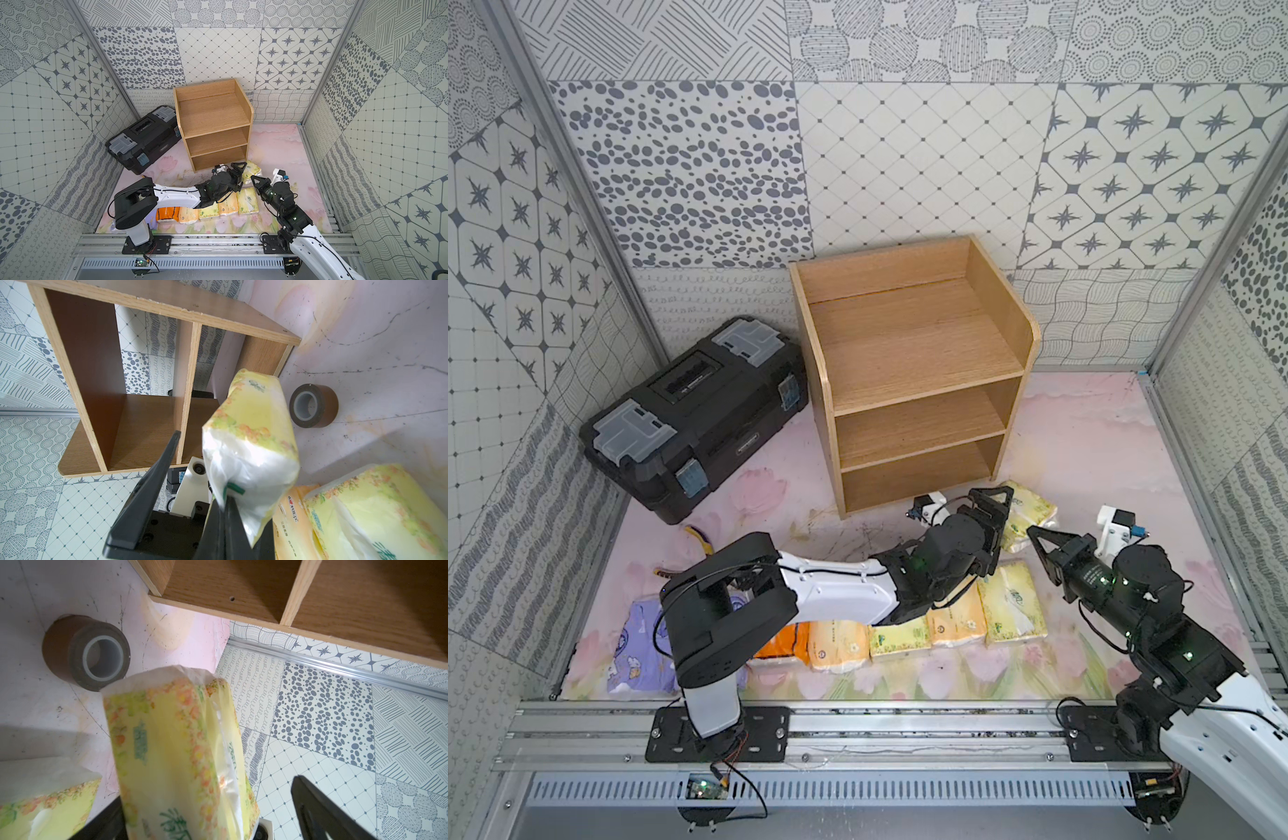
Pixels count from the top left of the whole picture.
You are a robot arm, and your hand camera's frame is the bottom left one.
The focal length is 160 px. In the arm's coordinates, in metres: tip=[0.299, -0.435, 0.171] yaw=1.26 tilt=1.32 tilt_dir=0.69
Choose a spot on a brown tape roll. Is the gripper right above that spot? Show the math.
Brown tape roll: at (84, 652)
Spot straight below the gripper: (27, 715)
Error right in the image ≈ 0.050 m
Error up in the image ≈ 0.021 m
Image right, in the arm's axes = (cos(yaw), sin(yaw)) = (cos(1.26), sin(1.26)) = (0.306, 0.952)
Image up, in the arm's axes = (-sin(yaw), cos(yaw)) = (-0.952, 0.306)
Move = error right × image right + error up × image up = 0.050 × (0.306, 0.952) + 0.021 × (-0.952, 0.306) = (-0.005, 0.054) m
Goal = tip + move = (0.299, -0.435) + (-0.005, 0.054) = (0.294, -0.381) m
Length of the move = √((-0.005)² + 0.054²) = 0.054 m
Lined up (within 0.02 m)? 0.054 ≥ 0.02, so no
